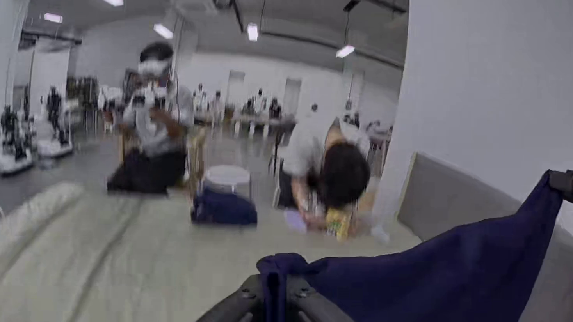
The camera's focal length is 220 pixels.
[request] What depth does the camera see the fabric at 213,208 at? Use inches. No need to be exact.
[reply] I'd say 32 inches.
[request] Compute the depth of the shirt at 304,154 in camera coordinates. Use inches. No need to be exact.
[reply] That's 40 inches.
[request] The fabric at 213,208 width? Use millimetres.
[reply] Looks like 129 millimetres.
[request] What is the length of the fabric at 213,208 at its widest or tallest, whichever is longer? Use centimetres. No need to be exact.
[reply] That's around 24 centimetres.
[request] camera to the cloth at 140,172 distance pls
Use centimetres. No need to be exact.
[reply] It's roughly 104 centimetres from the lens.
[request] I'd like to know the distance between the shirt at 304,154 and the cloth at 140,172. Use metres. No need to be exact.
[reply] Best guess: 0.85 metres.
